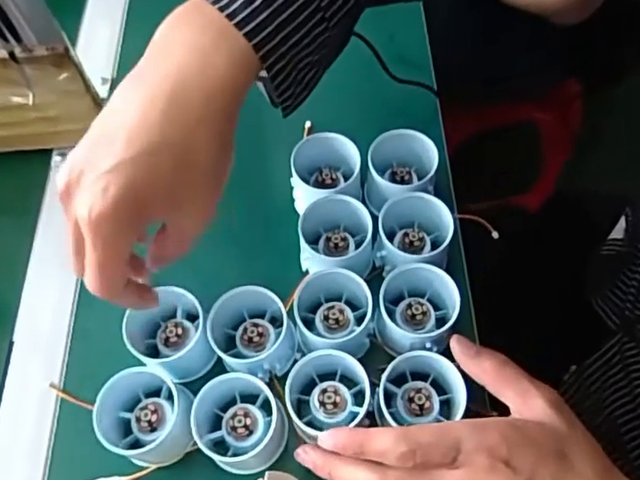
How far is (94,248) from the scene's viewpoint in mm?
291

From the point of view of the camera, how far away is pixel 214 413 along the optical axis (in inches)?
15.21

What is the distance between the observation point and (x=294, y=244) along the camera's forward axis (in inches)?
19.92

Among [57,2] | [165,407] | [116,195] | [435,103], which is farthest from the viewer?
[57,2]

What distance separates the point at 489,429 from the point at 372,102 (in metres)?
0.31

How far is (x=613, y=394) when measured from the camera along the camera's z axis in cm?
51.7

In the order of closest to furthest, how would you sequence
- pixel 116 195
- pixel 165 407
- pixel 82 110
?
pixel 116 195 < pixel 165 407 < pixel 82 110

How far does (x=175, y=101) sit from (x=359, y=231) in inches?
7.66

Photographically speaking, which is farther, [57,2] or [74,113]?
[57,2]

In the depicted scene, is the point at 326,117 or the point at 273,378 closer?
the point at 273,378

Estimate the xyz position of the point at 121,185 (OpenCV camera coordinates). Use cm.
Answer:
(-9.6, -2.6, 28.0)

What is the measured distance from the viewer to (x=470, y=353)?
344 mm

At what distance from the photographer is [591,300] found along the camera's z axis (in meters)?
0.60

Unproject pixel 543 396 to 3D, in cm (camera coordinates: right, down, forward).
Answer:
(12.8, 8.9, 32.9)

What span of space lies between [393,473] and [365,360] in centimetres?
9.9

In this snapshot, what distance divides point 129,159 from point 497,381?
23.8 centimetres

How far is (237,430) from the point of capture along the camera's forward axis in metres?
0.36

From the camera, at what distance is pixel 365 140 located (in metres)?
0.53

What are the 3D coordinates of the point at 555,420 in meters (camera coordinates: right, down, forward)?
(0.132, 0.102, 0.323)

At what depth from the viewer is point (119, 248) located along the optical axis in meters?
0.30

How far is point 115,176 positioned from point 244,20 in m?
0.10

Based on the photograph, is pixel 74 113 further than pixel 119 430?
Yes

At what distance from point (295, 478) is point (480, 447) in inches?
5.04
